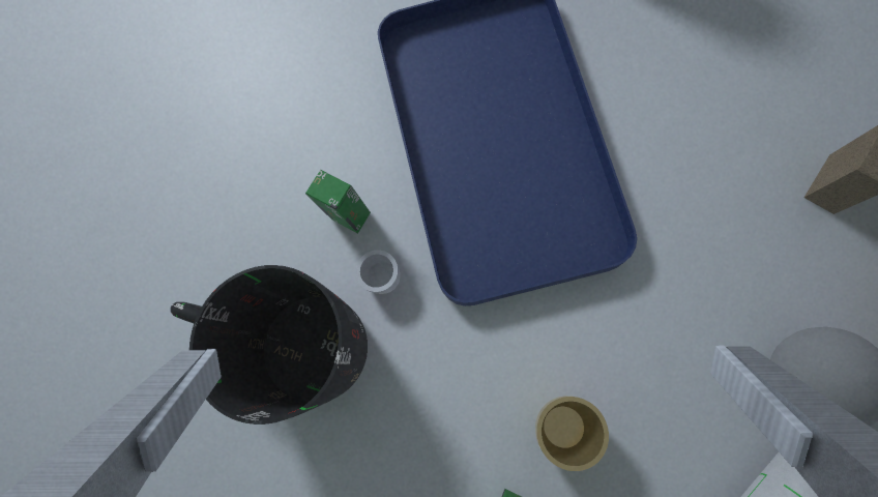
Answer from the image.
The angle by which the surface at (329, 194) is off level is 0°.
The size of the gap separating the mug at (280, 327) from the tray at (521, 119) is 0.065 meters.
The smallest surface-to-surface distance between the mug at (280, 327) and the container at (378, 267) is 0.017 meters.
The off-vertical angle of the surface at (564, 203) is 90°.
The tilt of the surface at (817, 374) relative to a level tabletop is 40°.
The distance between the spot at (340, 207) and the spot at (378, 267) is 0.069 meters.
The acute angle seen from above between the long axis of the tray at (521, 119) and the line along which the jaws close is 77°.
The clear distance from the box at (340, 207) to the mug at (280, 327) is 0.051 meters.
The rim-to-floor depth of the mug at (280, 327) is 0.092 meters.
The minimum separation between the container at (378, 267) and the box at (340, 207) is 0.026 meters.
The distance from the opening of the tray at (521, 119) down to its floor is 0.019 meters.
